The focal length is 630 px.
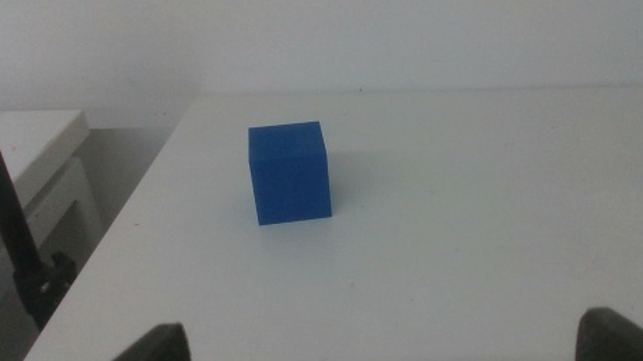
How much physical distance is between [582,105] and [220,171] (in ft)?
1.117

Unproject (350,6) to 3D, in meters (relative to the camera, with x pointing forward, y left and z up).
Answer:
(0.613, -0.028, 0.167)

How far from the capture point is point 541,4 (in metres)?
0.589

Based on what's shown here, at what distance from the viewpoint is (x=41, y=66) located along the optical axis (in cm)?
68.1

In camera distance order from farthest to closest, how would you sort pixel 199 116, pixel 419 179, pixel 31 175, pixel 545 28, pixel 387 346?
pixel 199 116, pixel 545 28, pixel 31 175, pixel 419 179, pixel 387 346

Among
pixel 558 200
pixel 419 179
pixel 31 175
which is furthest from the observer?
pixel 31 175

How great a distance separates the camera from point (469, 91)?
2.107ft

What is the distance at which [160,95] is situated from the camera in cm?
68.4

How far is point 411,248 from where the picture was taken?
0.415m

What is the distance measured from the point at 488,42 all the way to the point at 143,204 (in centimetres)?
35.4

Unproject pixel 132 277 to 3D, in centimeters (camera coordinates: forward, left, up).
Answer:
(41.4, 12.0, -6.2)

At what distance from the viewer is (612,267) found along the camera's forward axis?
0.376 metres

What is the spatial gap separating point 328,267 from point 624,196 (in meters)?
0.222

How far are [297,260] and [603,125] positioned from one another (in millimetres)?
313

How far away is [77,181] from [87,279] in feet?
0.856

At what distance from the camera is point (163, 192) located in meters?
0.510

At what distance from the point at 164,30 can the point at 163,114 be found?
93 millimetres

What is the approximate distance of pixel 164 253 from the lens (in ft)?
1.426

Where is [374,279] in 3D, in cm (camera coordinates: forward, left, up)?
(39.0, -3.3, -6.1)

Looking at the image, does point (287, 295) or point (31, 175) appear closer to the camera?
point (287, 295)

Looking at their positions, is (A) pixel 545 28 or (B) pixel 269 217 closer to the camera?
(B) pixel 269 217

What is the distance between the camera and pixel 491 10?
1.962 ft
